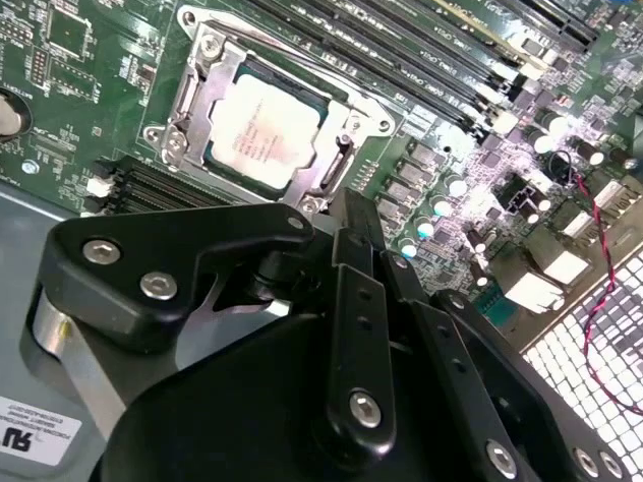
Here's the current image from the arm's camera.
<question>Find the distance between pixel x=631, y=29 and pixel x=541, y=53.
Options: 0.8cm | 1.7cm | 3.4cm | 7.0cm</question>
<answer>3.4cm</answer>
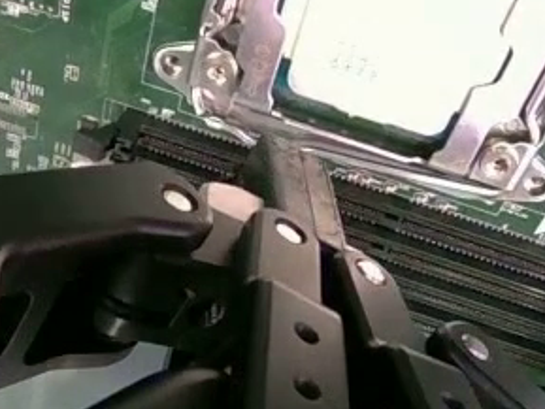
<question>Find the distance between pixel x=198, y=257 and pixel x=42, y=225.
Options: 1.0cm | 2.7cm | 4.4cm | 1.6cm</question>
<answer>2.7cm</answer>
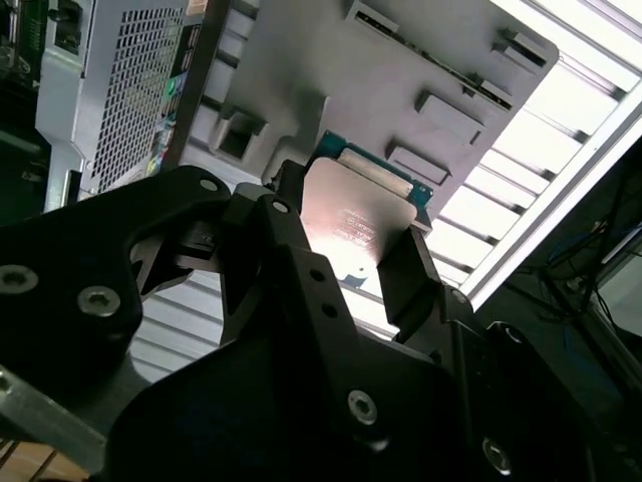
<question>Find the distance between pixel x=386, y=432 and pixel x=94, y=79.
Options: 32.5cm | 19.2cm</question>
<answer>19.2cm</answer>
